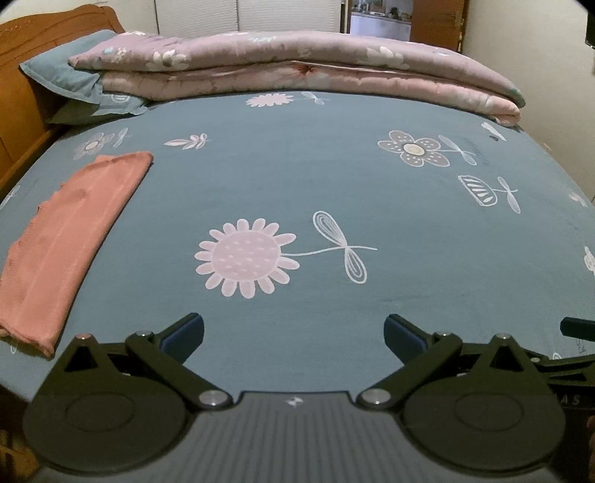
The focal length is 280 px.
**Depth reading at the spot at pixel (147,304)?**
Approximately 0.340 m

**Tell me how far into the scene the spot at pixel (368,108) sits, measured from the camera.**
Approximately 0.737 m

**Which sits closer to the camera, the spot at pixel (493,52) or the spot at pixel (478,371), in this frame?**
The spot at pixel (478,371)

